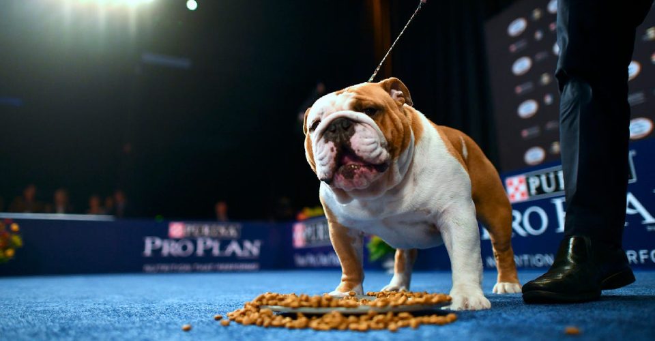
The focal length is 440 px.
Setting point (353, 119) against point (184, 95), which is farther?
point (184, 95)

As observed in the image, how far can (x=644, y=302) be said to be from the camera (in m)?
1.16

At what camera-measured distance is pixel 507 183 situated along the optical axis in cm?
371

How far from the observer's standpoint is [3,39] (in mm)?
7863

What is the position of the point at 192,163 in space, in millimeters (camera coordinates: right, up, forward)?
(-3306, 175, 10680)

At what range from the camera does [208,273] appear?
6316 millimetres

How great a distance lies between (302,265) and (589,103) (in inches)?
239

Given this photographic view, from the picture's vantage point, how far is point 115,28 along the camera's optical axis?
25.1 ft

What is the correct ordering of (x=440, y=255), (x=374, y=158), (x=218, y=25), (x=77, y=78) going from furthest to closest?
1. (x=77, y=78)
2. (x=218, y=25)
3. (x=440, y=255)
4. (x=374, y=158)

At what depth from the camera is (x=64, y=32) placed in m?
7.93

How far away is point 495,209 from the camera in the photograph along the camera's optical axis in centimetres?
165

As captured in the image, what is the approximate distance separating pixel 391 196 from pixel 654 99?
10.5ft

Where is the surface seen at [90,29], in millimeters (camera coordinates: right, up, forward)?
(-4246, 2523, 7836)

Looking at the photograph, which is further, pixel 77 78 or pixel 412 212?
pixel 77 78

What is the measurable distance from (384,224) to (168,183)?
977 centimetres

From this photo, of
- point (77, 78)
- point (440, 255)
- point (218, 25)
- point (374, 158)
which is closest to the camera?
point (374, 158)

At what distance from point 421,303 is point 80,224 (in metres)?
6.18

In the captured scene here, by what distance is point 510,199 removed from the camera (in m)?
3.64

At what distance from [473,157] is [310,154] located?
0.64 metres

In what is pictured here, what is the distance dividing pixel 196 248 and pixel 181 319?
5.80m

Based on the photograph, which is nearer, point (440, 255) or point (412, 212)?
point (412, 212)

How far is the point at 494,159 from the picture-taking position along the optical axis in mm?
4746

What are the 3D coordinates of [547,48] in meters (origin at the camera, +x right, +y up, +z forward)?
(2.10, 1.17, 4.18)
